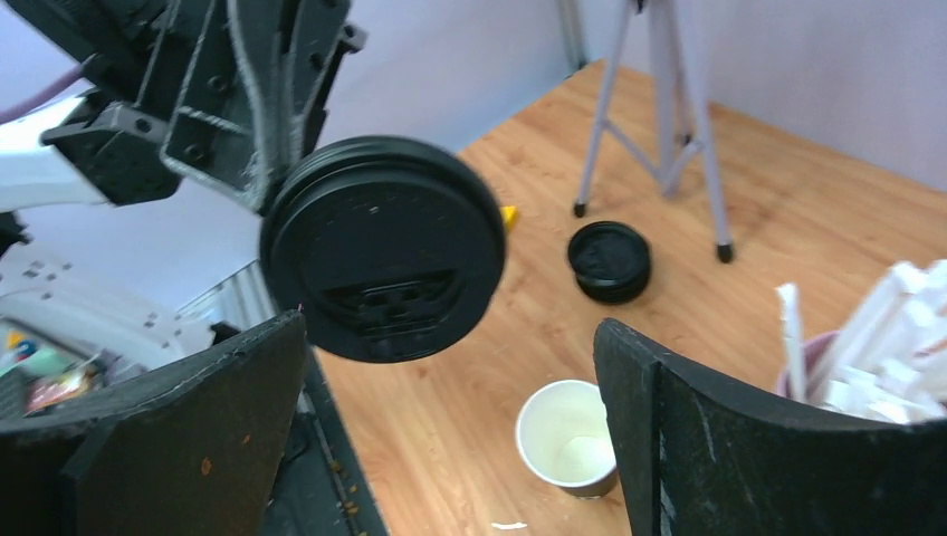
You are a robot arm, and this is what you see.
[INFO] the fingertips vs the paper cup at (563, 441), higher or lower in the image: higher
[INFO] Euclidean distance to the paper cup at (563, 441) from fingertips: 33.3 cm
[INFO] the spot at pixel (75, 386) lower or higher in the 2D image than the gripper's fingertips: lower
